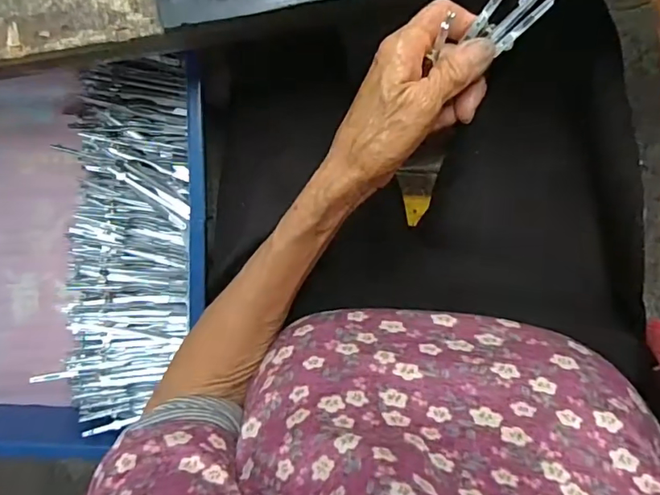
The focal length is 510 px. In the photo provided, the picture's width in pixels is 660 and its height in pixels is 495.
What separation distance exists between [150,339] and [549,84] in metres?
0.418

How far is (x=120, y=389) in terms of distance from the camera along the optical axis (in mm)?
476

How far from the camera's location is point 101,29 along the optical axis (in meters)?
0.314

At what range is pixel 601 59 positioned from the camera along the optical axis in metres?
0.413

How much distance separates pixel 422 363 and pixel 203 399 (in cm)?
13.6

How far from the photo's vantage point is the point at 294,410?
0.937 feet

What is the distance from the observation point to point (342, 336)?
31.5cm

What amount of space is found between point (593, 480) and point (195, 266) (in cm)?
31.8

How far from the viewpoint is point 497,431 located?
0.280m

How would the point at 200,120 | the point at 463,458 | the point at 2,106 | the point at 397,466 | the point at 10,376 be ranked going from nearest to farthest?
the point at 397,466 → the point at 463,458 → the point at 200,120 → the point at 2,106 → the point at 10,376

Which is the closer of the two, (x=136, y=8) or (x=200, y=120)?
(x=136, y=8)

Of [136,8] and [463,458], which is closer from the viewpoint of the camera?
[463,458]

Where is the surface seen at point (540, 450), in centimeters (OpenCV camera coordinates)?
(10.3, 9.9, 27.3)

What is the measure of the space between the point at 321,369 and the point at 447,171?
26.7 cm

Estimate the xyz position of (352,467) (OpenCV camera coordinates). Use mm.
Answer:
(9, 100, 246)

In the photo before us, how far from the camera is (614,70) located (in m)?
0.416

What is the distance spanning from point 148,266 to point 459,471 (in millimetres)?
309

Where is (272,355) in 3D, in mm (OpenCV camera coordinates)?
(-37, 67, 326)

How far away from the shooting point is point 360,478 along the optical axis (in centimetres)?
23.6

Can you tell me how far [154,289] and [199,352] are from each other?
0.154 meters

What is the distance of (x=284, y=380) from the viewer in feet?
0.993

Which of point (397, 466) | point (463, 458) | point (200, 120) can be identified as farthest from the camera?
point (200, 120)

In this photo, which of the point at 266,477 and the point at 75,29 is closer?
the point at 266,477
